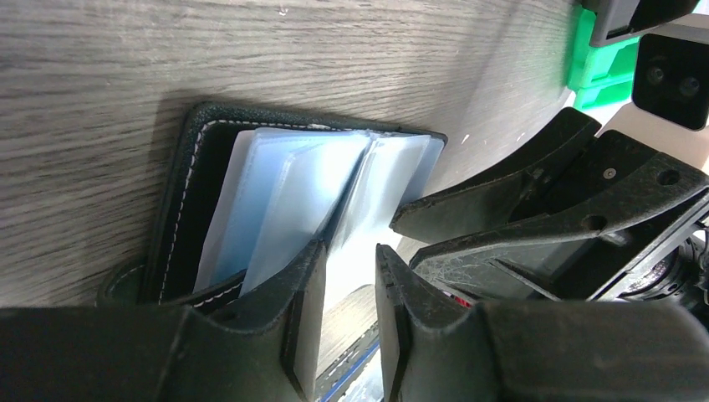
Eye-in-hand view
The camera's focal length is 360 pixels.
Operator: The surface at (349, 340) is how far from the surface at (483, 41)? Answer in millimeters. No need to be exact. Number only.
Robot: 240
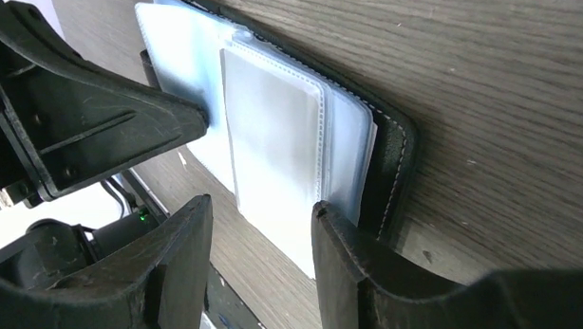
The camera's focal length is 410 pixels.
Operator: The surface at (33, 189) is how far from the surface at (468, 228)? Answer in millimeters. No need to be exact. Number only.
Robot: 188
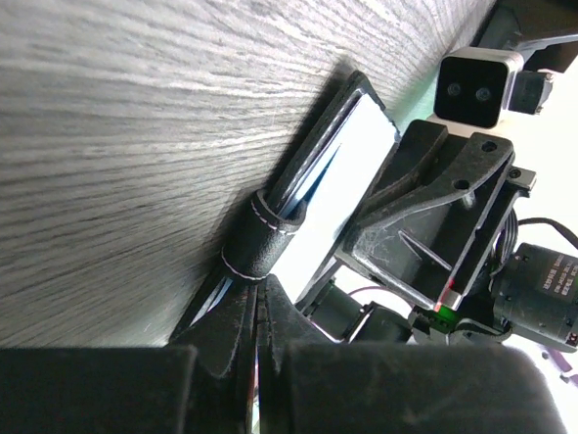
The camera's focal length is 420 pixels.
Operator: The surface at (285, 295) is how far from the surface at (247, 146)? Answer in millimeters. No need to be exact. Number only.
Robot: 42
